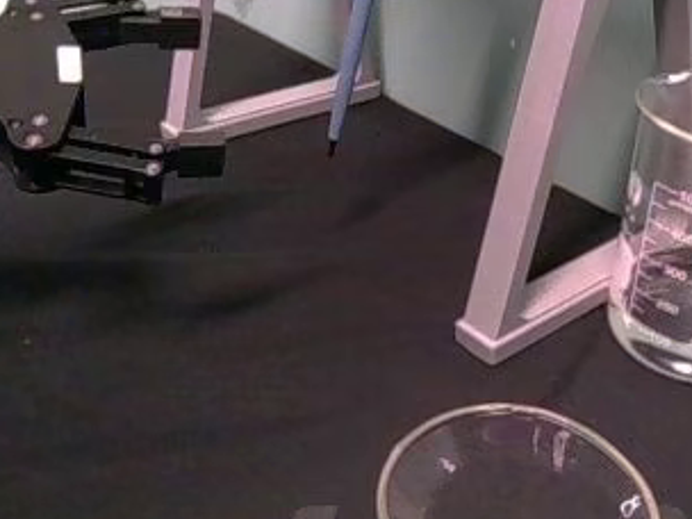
The distance from the camera to the surface at [483, 146] is 0.60 m.
The real-world distance between the surface at [517, 294] and the surface at [483, 146] is approximately 0.22 m.
The camera sees the surface at [317, 178] at a depth of 0.55 m.
Measured from the camera, the surface at [51, 324] is 0.43 m away.
The direct distance between the surface at [276, 21] and the surface at [319, 71] works out to 0.09 m.
From the surface at [37, 508] to the surface at [51, 324] it is 0.11 m.
From where the picture was taken, the surface at [319, 71] is about 0.71 m away.
The surface at [276, 21] sits 0.77 m from the camera.
